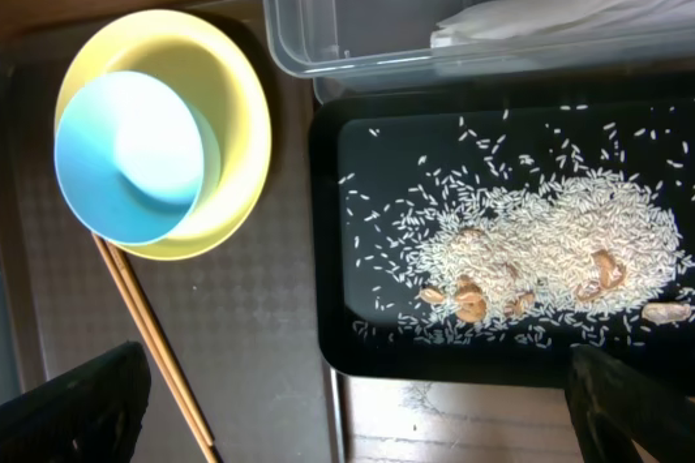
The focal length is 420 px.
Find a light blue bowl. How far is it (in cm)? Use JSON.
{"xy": [128, 142], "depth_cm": 34.4}
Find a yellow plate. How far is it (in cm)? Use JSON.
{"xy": [161, 43], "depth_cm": 32.0}
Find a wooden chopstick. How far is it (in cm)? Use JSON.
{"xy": [125, 279], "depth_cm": 35.7}
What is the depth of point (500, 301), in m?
0.30
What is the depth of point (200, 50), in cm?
31.4
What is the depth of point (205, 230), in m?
0.34
